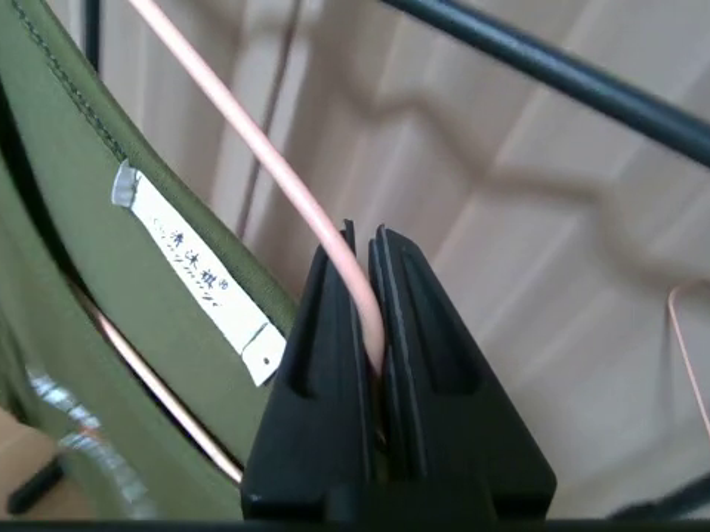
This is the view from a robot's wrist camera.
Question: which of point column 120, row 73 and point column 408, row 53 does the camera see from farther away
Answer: Point column 120, row 73

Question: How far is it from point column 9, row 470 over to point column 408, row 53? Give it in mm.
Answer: About 1119mm

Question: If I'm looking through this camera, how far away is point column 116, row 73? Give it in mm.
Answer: About 713mm

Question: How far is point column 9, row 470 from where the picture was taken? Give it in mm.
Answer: About 949mm

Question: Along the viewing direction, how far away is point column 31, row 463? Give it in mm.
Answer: About 972mm

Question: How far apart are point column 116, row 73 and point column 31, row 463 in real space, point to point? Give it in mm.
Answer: About 838mm

